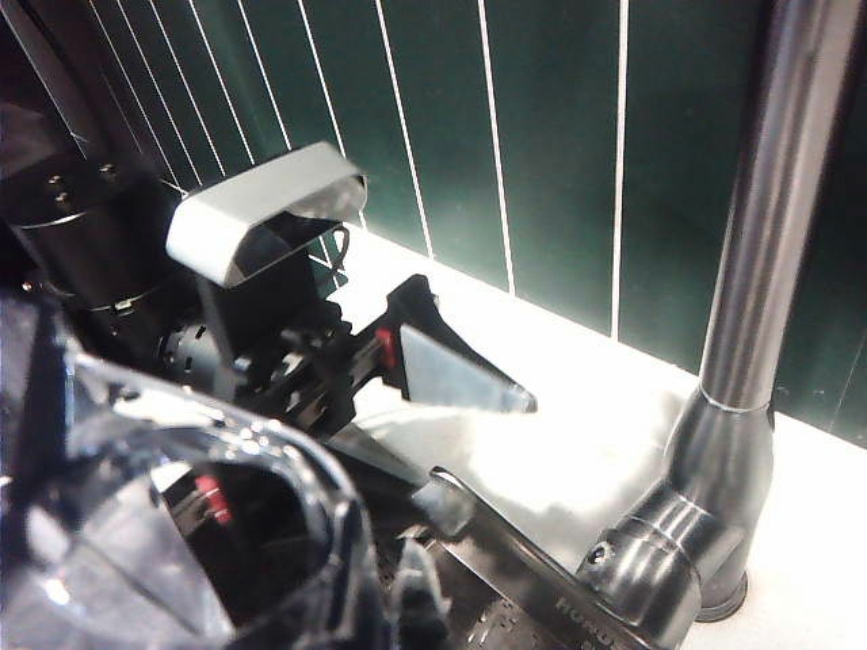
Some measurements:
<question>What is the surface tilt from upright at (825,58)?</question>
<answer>0°</answer>
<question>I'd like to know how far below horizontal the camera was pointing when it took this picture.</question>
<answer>41°</answer>
